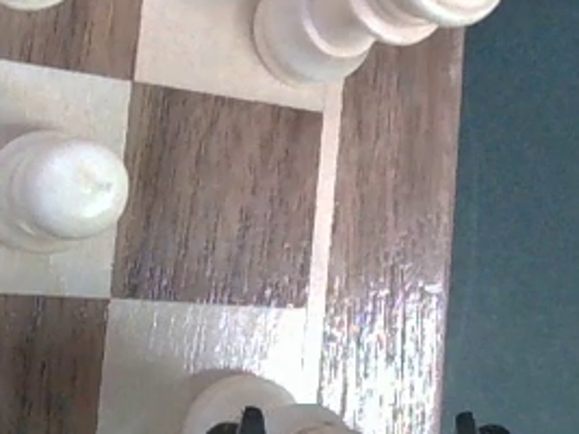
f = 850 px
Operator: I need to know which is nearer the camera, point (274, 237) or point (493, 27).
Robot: Point (274, 237).
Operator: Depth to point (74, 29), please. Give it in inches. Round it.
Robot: Close to 5 inches.
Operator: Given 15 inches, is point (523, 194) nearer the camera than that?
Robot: Yep.
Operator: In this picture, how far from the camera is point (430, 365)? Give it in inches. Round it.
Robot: About 6 inches from the camera.
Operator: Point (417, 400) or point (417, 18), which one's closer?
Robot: Pretty sure it's point (417, 18).
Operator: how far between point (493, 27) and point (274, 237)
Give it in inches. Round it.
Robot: They're about 3 inches apart.
